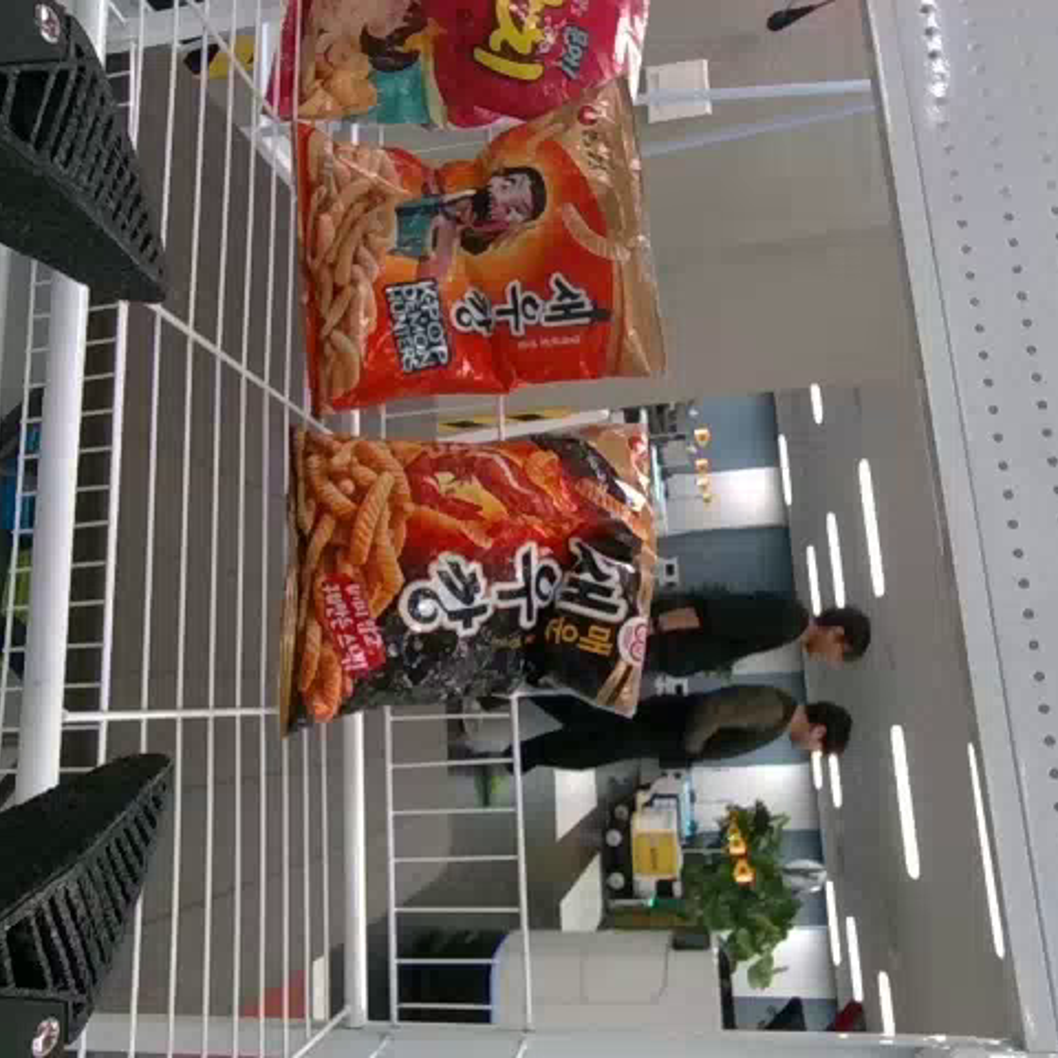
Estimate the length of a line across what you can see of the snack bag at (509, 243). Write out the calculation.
Real size ≈ 19.3 cm
Endpoints: (303, 270), (644, 227)
Size in the image = √((644 − 303)² + (270 − 227)²) = 344 px
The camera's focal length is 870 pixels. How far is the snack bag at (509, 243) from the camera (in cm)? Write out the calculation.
Depth = focal length × real size ÷ size in the image = 870 × 19.3 ÷ 344 = 48.8 cm
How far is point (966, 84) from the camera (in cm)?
50.8
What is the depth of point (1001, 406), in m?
0.47
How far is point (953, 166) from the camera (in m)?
0.50
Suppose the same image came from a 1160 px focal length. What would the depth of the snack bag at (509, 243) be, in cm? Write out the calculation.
Depth = focal length × real size ÷ size in the image = 1160 × 19.3 ÷ 344 = 65.1 cm
